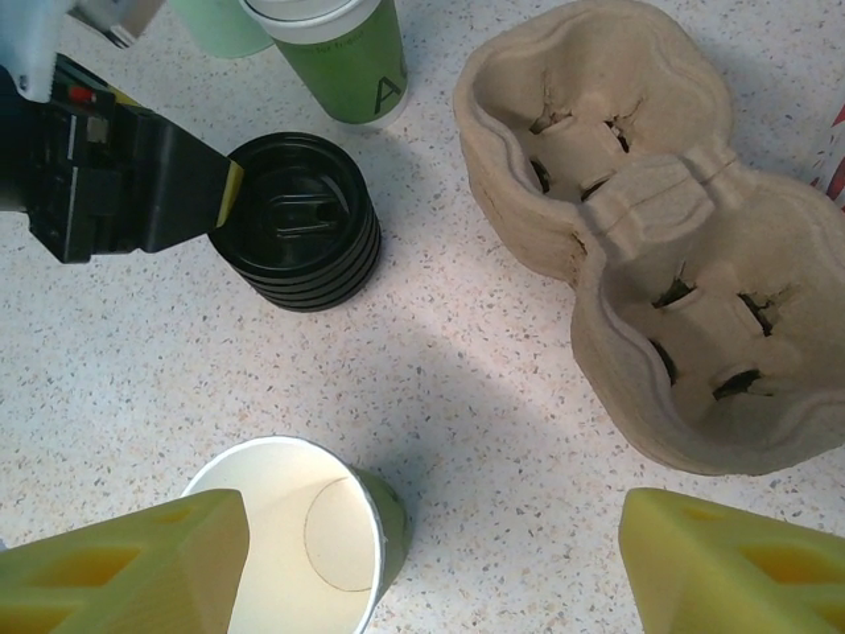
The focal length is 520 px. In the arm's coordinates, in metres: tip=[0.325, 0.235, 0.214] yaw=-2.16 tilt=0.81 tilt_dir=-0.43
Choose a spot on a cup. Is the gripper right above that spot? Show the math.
Cup: pixel (346, 66)
Going straight down, the gripper lands at: (495, 505)
Error right in the picture ~ -0.069 m
Error up in the picture ~ 0.244 m
Picture right, in the arm's axes = (cos(yaw), sin(yaw)) = (cos(-2.16), sin(-2.16)) = (-0.556, -0.831)
Picture up, in the arm's axes = (-sin(yaw), cos(yaw)) = (0.831, -0.556)
Move = error right * picture right + error up * picture up = -0.069 * (-0.556, -0.831) + 0.244 * (0.831, -0.556) = (0.241, -0.078) m
New position = tip + move = (0.325, 0.235) + (0.241, -0.078) = (0.566, 0.157) m
Distance to move = sqrt(0.241**2 + (-0.078)**2) = 0.253 m
Lined up (within 0.02 m)? 0.253 >= 0.02, so no
